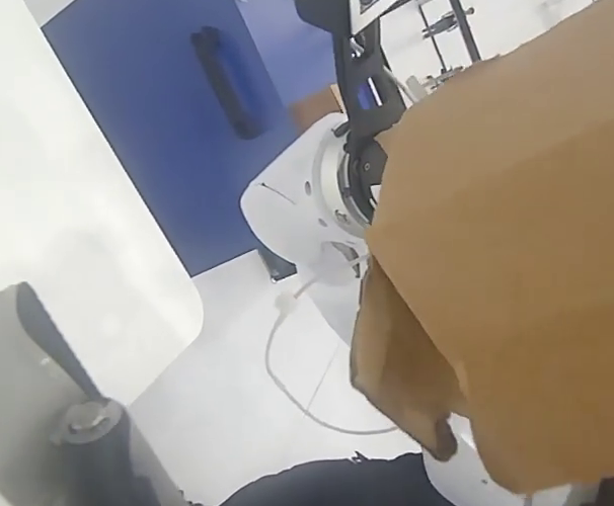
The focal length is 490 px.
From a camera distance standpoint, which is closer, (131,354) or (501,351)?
(501,351)

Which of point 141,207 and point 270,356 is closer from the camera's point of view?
point 141,207

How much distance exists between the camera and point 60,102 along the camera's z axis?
524mm

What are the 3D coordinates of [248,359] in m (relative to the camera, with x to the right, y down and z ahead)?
(-0.209, 0.386, 1.768)

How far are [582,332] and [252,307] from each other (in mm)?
1881

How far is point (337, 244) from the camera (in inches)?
12.52

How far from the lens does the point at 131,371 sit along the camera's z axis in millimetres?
472

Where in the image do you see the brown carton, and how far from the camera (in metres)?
(580, 231), 0.069 metres

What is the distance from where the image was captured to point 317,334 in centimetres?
229.5

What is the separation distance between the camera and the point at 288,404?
185.4 cm

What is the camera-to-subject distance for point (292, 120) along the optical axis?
0.643 meters

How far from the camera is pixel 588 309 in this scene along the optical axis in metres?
0.065

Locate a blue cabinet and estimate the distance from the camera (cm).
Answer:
(146, 58), 65.8 cm

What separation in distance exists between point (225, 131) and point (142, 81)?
128 millimetres

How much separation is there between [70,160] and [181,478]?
107.0cm

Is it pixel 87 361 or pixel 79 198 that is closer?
pixel 87 361

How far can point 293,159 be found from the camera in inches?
12.83

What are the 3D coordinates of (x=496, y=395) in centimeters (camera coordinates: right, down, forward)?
(3.0, 2.3, 7.3)

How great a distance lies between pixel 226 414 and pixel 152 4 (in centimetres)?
123.4
